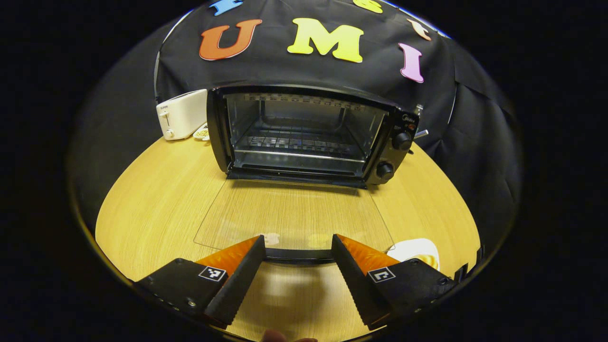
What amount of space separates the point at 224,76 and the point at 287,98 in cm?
54.6

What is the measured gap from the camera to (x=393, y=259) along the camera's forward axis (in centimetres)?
8.5

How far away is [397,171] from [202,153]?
0.509 metres

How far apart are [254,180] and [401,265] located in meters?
0.243

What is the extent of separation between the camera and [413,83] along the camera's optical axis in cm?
45.5

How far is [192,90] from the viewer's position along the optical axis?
0.433 m

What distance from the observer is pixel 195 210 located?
0.663 feet

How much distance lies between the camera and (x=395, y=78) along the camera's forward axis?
45.7 cm

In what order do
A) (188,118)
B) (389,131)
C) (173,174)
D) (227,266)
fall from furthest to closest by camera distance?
1. (188,118)
2. (173,174)
3. (389,131)
4. (227,266)

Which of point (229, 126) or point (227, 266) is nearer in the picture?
point (227, 266)

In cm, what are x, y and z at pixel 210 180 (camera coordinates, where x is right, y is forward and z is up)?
(-18.2, 25.7, -1.0)

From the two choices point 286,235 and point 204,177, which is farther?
point 204,177

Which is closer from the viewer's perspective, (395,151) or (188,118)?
(395,151)

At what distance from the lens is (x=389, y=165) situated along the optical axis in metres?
0.238

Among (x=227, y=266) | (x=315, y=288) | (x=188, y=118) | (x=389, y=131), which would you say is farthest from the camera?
(x=188, y=118)

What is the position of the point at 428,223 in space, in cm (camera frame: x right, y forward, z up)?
(27.2, 23.1, -11.9)

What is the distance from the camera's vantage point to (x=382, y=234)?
21.4cm

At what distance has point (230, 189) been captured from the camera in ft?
0.821

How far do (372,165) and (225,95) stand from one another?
0.260 meters

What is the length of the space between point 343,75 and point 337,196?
0.562m

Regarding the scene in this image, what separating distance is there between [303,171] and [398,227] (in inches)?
8.43

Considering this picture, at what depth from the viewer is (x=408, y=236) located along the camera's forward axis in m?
0.210

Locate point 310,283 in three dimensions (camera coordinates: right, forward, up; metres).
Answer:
(0.008, 0.147, -0.155)
